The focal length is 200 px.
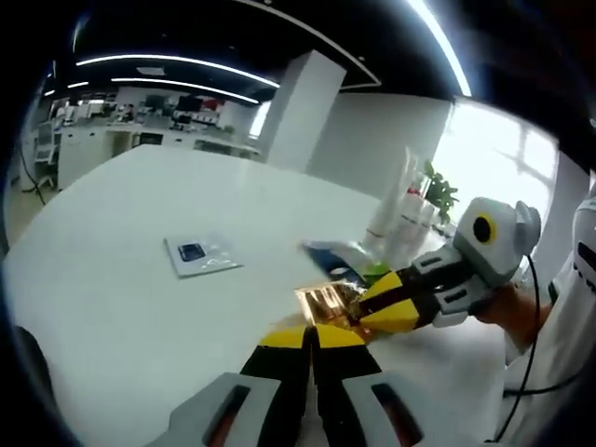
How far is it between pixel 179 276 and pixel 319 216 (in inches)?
12.12

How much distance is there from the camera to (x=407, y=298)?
14.6cm

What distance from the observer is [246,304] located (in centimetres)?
12.7

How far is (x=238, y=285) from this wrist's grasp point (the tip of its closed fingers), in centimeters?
5.4

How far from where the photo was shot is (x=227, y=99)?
365.1cm

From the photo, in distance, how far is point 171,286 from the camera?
111 millimetres

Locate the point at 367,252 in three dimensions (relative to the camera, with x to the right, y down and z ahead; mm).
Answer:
(97, 30, 308)

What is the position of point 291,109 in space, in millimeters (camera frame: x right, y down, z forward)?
(-224, -1745, 2364)

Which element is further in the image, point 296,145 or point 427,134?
point 296,145

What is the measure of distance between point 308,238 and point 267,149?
2.66 m

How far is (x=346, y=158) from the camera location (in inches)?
119.26

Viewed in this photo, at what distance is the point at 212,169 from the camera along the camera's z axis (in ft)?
1.51

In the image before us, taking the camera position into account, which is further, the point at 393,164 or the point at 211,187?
the point at 393,164

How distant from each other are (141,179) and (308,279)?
0.32 metres

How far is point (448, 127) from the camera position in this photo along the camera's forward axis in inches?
72.32

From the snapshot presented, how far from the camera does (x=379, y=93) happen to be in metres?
2.51

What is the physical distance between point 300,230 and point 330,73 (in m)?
3.19

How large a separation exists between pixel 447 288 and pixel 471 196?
246.3 cm

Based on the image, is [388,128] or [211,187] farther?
[388,128]

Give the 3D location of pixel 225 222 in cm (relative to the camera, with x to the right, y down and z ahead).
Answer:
(-9.7, -1.5, 22.2)

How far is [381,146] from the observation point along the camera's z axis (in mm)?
2574

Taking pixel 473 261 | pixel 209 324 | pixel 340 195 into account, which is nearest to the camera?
pixel 209 324

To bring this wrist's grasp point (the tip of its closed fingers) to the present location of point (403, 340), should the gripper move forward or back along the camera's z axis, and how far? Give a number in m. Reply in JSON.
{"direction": "forward", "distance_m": 0.021}

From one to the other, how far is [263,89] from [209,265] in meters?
5.01

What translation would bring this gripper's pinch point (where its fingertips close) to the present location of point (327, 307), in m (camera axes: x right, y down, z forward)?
(0.017, 0.003, 0.012)

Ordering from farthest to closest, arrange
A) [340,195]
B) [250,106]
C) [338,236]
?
[250,106] > [340,195] > [338,236]

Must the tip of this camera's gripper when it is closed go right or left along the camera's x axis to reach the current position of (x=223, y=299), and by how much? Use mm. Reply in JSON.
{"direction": "left", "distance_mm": 55}
